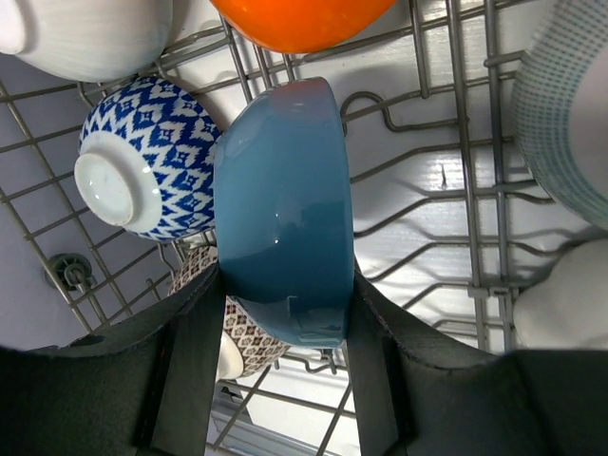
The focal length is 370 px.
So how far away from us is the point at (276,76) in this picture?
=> roughly 8.5 inches
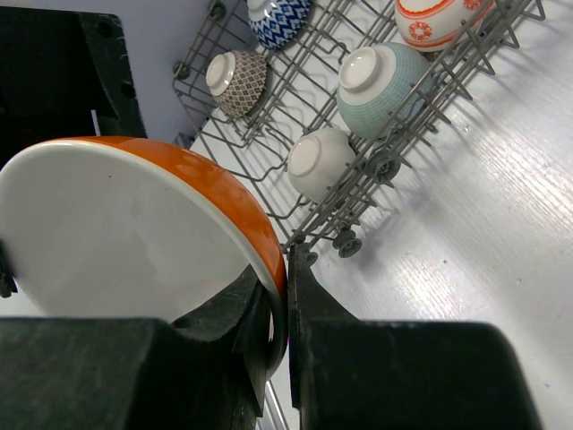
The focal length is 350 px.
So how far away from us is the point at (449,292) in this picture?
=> roughly 13.4 inches
